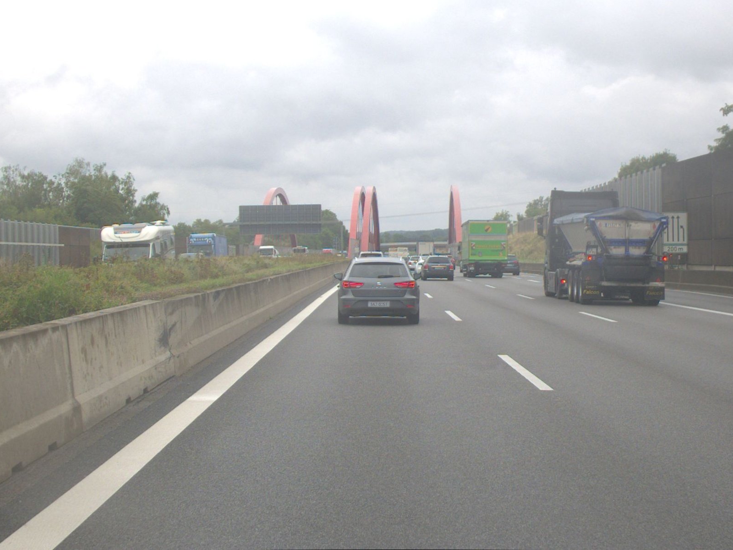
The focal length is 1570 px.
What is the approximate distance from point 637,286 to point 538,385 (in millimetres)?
29168

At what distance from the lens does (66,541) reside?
8.31 meters

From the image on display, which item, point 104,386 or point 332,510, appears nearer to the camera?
point 332,510

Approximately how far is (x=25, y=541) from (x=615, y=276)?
129 feet

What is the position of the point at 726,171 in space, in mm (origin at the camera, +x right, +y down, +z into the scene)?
(16755, -4762, 72803)

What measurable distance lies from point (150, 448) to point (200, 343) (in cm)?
860

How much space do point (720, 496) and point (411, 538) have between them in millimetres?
2525

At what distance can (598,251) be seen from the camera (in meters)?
51.8

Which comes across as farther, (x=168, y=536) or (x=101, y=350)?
(x=101, y=350)

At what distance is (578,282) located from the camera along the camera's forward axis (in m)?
52.5

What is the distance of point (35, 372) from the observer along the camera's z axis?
11170mm

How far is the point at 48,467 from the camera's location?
11.1 meters

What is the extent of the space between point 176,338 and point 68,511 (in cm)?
915

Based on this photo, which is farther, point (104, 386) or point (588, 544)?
point (104, 386)

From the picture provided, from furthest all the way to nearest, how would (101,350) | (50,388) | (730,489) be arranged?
(101,350)
(50,388)
(730,489)

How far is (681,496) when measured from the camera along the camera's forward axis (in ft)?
32.4

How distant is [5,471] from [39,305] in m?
11.0

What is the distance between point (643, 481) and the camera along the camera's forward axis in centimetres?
1054

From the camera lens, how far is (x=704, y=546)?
8215 millimetres

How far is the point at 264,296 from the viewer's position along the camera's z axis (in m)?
31.7

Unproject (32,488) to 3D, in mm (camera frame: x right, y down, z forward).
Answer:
(-2140, 1359, 10083)

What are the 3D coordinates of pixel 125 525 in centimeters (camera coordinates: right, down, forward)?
(-132, 137, 864)

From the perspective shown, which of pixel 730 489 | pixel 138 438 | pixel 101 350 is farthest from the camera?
pixel 101 350
